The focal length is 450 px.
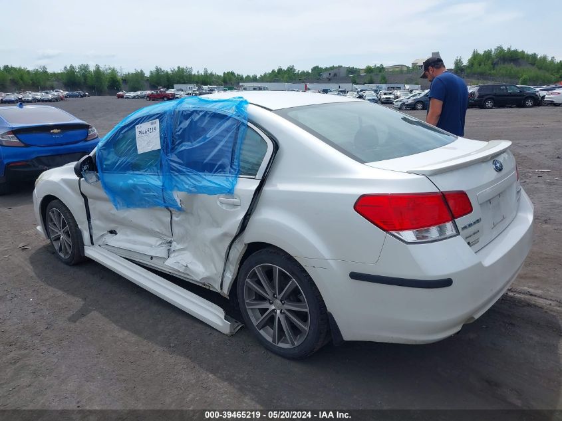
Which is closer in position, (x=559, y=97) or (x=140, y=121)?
(x=140, y=121)

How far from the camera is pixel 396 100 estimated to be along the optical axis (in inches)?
1597

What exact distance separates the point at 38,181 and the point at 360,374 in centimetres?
410

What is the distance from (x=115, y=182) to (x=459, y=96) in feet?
12.2

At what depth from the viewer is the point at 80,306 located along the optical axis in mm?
3865

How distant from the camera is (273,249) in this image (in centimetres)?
289

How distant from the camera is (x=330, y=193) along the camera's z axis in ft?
8.43

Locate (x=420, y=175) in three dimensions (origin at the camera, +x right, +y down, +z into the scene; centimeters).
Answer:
(76, -19, 243)

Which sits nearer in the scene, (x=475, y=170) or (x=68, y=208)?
(x=475, y=170)

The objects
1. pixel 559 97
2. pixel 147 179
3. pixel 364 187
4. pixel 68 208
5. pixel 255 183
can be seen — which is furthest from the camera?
pixel 559 97

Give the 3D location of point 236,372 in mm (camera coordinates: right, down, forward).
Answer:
(-288, 1048, 2902)

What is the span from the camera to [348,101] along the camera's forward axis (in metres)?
3.80

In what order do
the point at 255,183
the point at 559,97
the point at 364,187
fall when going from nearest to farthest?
the point at 364,187, the point at 255,183, the point at 559,97

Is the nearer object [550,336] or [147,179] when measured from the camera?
[550,336]

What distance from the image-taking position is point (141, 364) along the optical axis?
303 centimetres

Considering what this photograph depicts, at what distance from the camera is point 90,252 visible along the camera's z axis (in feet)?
14.4

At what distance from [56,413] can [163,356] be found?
728 millimetres

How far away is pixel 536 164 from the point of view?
9008 mm

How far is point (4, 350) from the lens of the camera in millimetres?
3289

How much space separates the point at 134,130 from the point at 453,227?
279 cm

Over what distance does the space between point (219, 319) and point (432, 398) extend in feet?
5.10

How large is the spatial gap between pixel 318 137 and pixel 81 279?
2.93 metres

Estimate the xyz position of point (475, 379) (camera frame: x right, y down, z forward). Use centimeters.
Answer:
(118, 102, 272)
